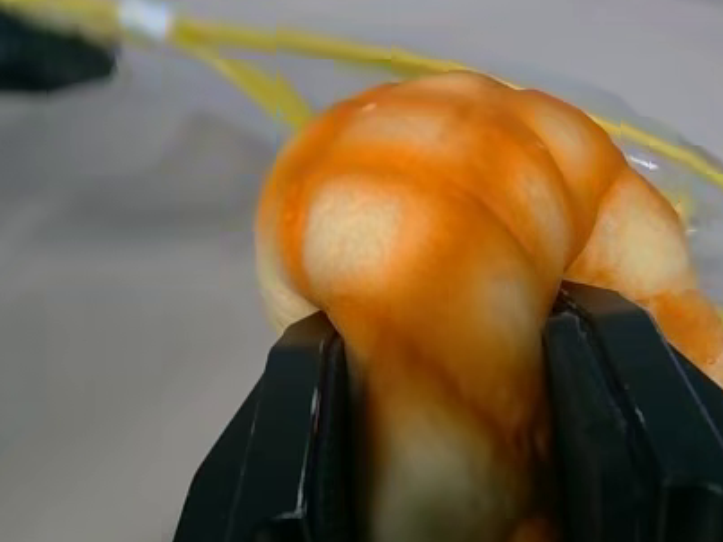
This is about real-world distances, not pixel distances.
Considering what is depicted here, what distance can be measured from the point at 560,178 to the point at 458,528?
4.8cm

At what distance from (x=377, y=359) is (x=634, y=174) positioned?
61mm

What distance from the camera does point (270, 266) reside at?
9.3 cm

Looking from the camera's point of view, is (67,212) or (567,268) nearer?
(567,268)

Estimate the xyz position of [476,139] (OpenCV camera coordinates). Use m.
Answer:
(0.014, -0.016, 0.085)

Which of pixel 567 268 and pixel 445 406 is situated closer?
pixel 445 406

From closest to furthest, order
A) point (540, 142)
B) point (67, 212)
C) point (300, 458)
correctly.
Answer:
point (300, 458) → point (540, 142) → point (67, 212)

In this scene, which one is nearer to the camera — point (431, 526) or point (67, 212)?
point (431, 526)

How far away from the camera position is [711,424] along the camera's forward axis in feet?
0.206

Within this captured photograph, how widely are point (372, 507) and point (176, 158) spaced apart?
0.223m

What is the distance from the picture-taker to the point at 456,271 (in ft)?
0.241

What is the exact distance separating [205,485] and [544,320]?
0.132 ft

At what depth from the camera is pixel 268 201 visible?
0.308 feet

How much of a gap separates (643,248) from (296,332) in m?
0.054

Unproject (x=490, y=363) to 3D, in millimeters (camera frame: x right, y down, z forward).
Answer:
(13, 9, 73)

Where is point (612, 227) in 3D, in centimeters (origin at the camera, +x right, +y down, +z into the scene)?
(3.7, -0.6, 10.2)

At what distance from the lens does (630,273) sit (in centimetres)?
10.1

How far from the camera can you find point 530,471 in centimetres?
7.4

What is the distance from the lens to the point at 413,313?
0.073 m

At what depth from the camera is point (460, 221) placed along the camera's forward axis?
0.076 m

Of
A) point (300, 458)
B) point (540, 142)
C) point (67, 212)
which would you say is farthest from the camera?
point (67, 212)

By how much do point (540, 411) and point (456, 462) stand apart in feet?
0.038

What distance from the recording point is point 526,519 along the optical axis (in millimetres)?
73
